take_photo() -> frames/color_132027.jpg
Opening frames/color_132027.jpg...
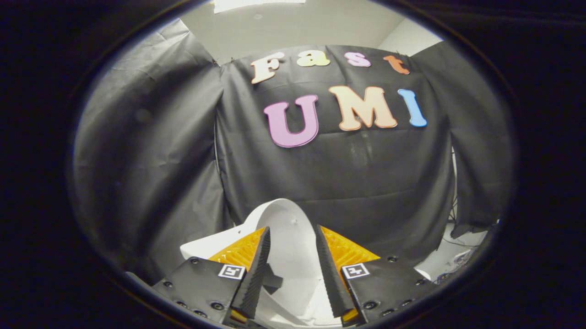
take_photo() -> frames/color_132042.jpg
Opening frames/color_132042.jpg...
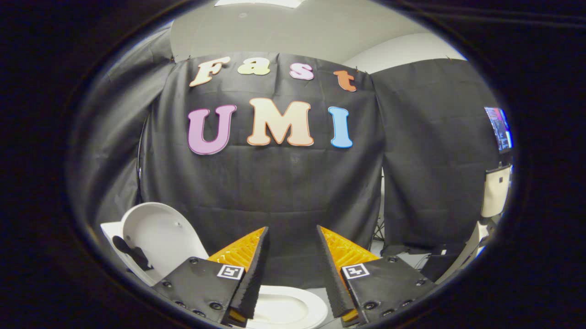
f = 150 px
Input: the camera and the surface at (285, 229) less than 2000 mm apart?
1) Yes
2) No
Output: 1) Yes
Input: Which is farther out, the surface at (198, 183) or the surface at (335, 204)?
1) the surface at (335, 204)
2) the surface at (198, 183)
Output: 1) the surface at (335, 204)
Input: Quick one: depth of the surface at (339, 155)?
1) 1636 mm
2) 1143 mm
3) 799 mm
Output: 3) 799 mm
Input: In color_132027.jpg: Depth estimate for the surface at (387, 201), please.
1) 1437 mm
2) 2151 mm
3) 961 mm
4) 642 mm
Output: 4) 642 mm
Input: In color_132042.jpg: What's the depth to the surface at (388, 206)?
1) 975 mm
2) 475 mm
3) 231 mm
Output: 1) 975 mm
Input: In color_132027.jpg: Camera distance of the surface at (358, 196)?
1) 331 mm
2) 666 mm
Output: 2) 666 mm
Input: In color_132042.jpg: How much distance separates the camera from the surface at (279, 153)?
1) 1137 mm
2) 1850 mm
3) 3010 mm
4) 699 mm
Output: 4) 699 mm
